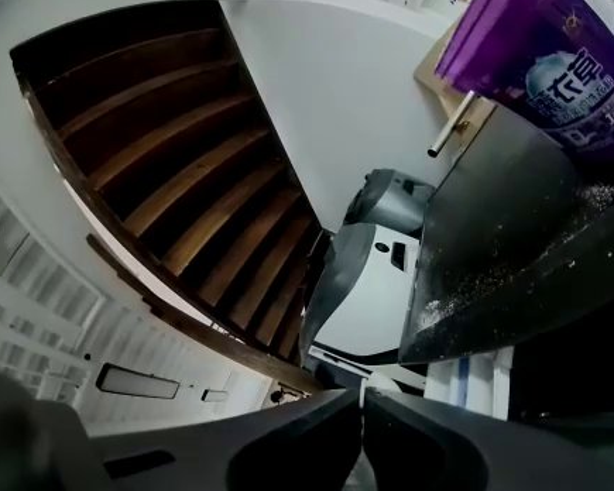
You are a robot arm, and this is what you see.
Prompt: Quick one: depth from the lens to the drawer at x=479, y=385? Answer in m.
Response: About 0.177 m

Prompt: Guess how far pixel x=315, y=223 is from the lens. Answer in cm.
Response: About 207.8 cm

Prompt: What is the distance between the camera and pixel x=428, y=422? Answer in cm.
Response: About 4.7 cm

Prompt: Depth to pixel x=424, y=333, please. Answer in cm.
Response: About 28.0 cm

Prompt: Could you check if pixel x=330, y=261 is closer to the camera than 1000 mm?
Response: Yes

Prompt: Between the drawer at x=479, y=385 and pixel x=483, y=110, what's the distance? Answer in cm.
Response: About 75.8 cm

